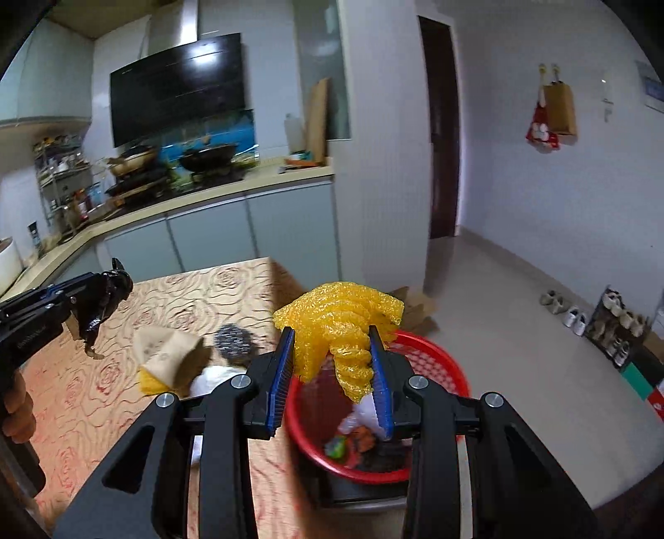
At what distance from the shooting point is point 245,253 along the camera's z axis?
3.630 feet

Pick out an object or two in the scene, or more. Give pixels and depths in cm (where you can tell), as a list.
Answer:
- red mesh basket (435, 357)
- dark round scrap (234, 338): 28.4 cm
- black bag (103, 303)

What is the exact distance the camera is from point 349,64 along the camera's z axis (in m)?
0.627

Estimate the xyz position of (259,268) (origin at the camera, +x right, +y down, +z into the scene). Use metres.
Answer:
(-0.145, -0.007, 0.516)

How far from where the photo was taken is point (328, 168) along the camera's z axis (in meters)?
1.041

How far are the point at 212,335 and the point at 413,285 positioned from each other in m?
0.982

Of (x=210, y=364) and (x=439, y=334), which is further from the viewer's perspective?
(x=439, y=334)

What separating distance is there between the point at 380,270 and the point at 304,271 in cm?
39.2

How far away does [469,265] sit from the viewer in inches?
68.42

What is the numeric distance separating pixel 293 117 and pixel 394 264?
1.064m

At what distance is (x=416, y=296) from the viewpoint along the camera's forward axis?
3.633 feet

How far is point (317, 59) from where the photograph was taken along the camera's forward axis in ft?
2.969

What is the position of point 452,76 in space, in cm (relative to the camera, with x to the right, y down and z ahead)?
(103.2, -164.9, 148.5)

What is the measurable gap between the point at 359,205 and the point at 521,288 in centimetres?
138.1

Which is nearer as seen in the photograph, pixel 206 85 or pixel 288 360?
pixel 288 360

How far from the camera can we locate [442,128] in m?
1.713

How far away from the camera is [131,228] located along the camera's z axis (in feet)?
2.842

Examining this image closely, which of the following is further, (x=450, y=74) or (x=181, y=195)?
(x=450, y=74)
